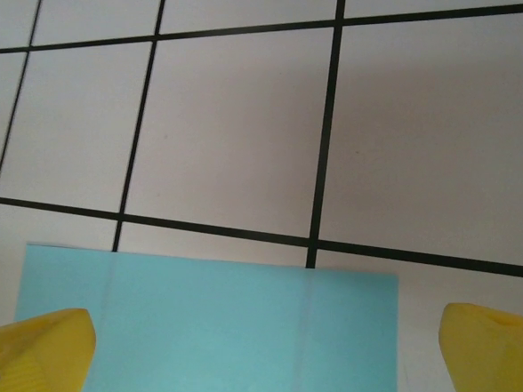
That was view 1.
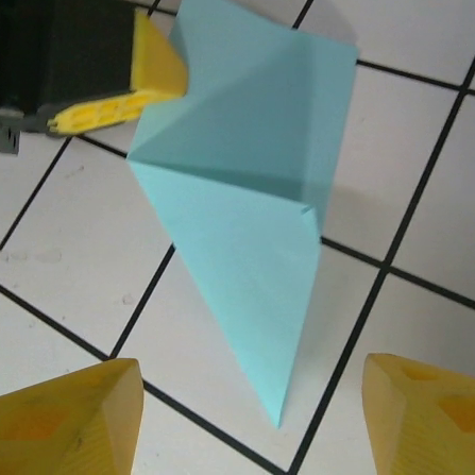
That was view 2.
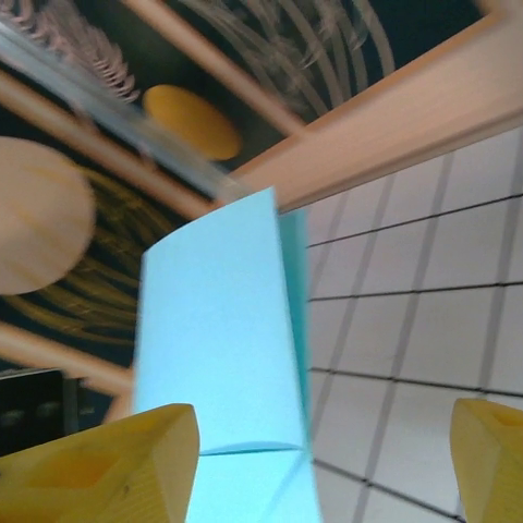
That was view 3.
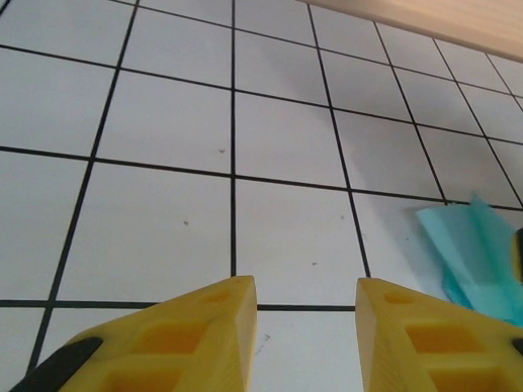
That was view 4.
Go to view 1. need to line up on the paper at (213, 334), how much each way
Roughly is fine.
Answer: 2 cm left, then 5 cm down
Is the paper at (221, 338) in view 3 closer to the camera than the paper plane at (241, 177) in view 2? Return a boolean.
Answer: True
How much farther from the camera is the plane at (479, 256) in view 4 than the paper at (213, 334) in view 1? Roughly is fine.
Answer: 18 cm
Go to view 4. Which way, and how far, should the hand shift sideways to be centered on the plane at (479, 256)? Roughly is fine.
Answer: 15 cm right
